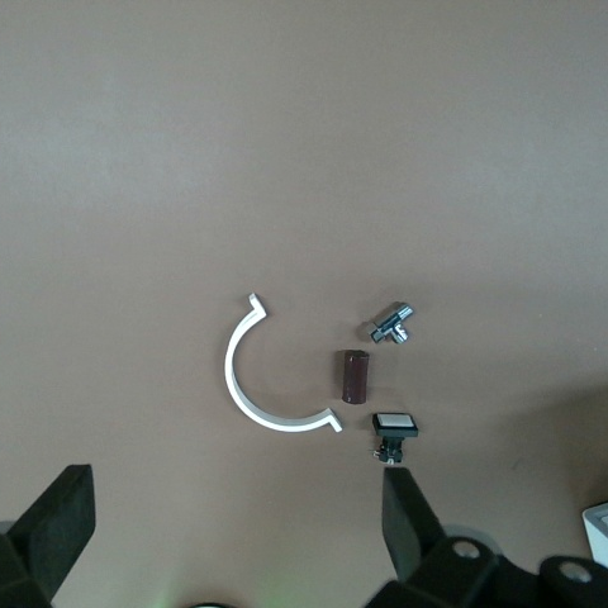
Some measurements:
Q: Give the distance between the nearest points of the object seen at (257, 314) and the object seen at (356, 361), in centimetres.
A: 1.9 cm
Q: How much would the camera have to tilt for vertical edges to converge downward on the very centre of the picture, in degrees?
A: 11°
